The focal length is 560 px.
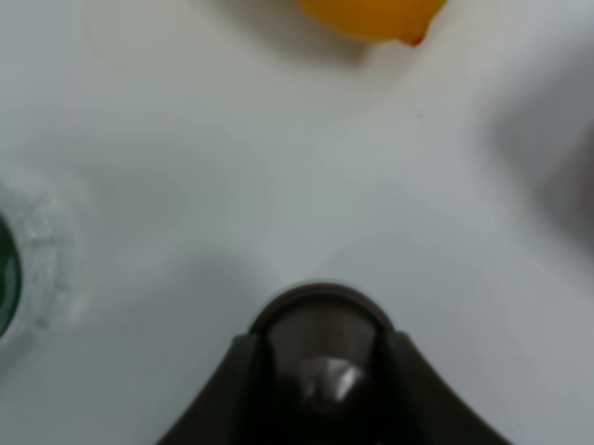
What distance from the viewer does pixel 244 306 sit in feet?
0.61

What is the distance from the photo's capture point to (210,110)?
0.604 ft

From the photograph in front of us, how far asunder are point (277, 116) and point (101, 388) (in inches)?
4.30

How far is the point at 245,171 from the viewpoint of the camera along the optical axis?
183mm

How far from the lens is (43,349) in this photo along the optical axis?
0.20 metres

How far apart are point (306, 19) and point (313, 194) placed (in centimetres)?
5.5

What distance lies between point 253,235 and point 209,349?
41 mm

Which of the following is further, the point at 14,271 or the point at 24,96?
the point at 24,96

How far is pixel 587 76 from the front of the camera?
6.60 inches

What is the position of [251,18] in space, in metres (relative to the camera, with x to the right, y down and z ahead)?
(-0.014, -0.064, 0.181)

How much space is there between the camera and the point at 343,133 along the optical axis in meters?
0.18

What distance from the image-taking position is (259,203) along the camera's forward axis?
18.3cm

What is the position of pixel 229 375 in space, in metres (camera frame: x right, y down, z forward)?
(-0.011, 0.027, 0.096)

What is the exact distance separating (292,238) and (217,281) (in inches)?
1.14

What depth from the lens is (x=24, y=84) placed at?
0.631 ft

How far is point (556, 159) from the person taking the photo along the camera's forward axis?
170mm

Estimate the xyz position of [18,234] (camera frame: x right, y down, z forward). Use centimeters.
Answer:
(-8.8, 0.5, 18.0)

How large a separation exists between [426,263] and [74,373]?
0.405ft

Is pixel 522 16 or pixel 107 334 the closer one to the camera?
pixel 522 16
